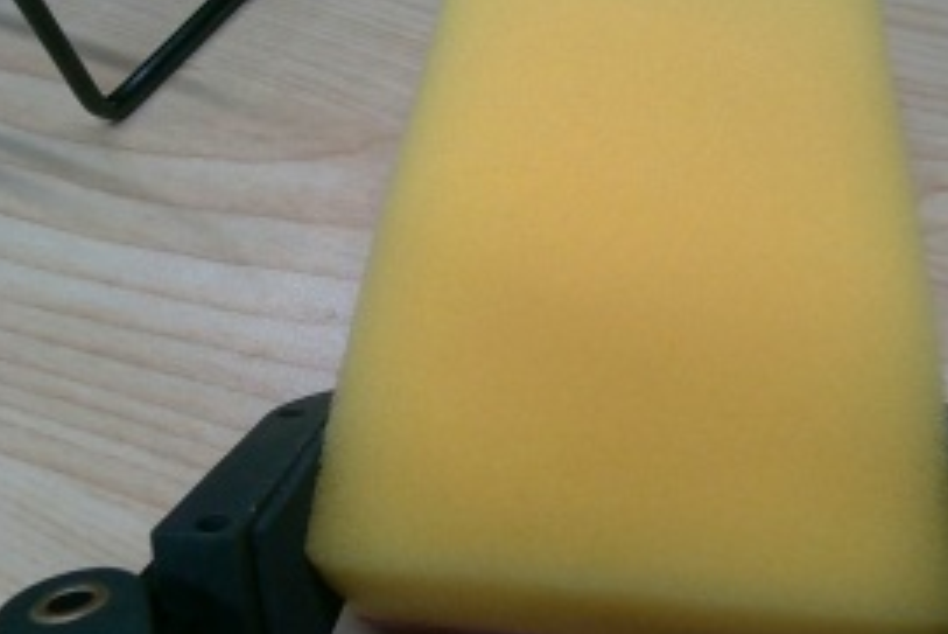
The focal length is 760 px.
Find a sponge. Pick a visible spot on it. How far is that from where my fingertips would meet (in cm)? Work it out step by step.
Where the fingertips would meet: at (611, 457), depth ≈ 11.2 cm
Sponge: at (638, 467), depth ≈ 7.5 cm
Ahead = object depth - fingertip depth = 7.5 - 11.2 = -3.7 cm
Right of the fingertips ≈ 0.0 cm
Down from the fingertips ≈ -0.1 cm
Distance = sqrt(ahead^2 + right^2 + down^2) = sqrt((-3.7)^2 + 0.0^2 + (-0.1)^2) = 3.7 cm
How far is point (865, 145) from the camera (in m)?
0.094
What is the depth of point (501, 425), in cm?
7.7
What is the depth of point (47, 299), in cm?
13.0
